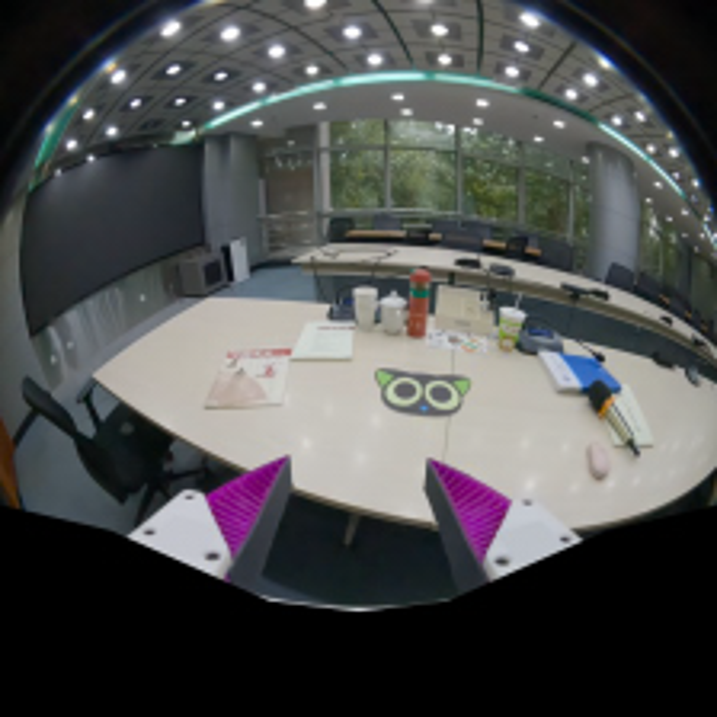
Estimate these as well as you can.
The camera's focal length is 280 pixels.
[request] Depth reading at the point at 494,203? Reply in plain English.
[reply] It's about 4344 mm away.
[request] Distance of the point at 344,520 from the lens? Reply in plain English.
[reply] 1070 mm or so.
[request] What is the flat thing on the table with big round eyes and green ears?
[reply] It is a flat cat-face shape, like a mat or cutout.
[request] Which lies at a shorter distance from the camera: the point at 494,337 or the table at pixel 193,411? Reply in plain English.
[reply] The table at pixel 193,411 is in front.
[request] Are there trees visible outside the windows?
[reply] Yes, there are.
[request] What is the direct line distance between the spot at pixel 420,392 and the table at pixel 193,411? Reply in plain English.
[reply] It comes to 575 mm.
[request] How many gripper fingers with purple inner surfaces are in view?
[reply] Two fingers.
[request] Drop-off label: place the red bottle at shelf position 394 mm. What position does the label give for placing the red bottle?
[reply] 394 mm
